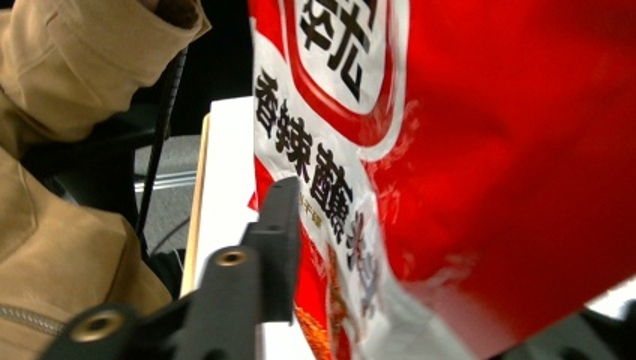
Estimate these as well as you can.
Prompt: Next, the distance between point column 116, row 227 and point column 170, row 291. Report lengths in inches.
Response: 3.8

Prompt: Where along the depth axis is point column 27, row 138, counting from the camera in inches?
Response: 13.7

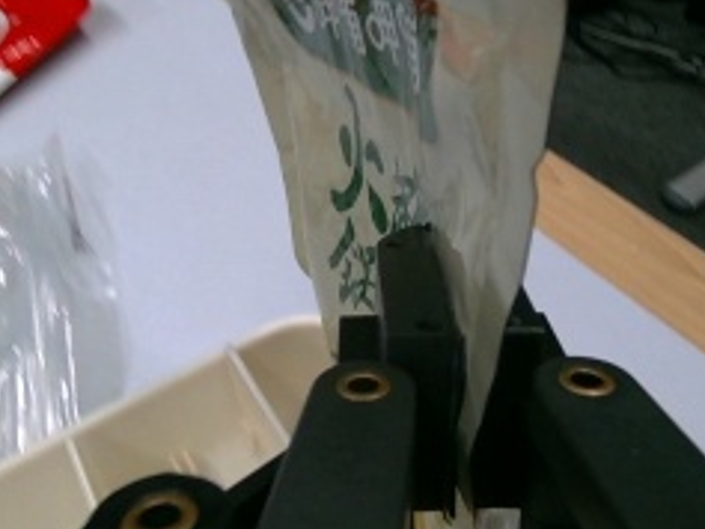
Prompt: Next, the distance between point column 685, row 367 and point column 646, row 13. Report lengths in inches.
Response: 76.4

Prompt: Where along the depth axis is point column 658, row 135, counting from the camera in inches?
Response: 58.5

